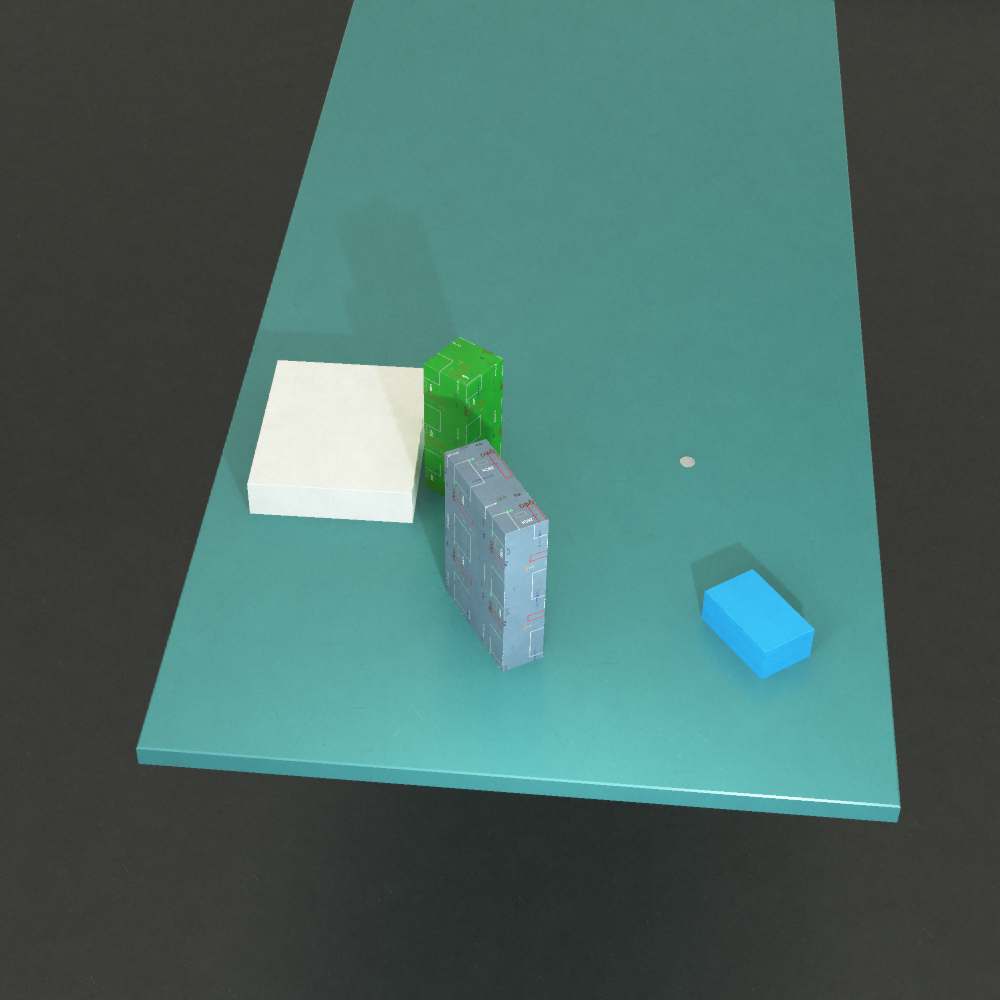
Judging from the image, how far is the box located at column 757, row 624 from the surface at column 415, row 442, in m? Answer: roughly 0.52 m
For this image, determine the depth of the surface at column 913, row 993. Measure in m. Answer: roughly 3.06 m
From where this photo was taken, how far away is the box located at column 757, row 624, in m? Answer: roughly 2.31 m
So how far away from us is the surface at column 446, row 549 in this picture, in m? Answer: roughly 2.36 m
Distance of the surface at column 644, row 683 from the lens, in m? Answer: roughly 2.30 m
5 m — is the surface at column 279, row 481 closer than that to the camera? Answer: yes
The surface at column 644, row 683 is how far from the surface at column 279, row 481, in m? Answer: roughly 0.54 m
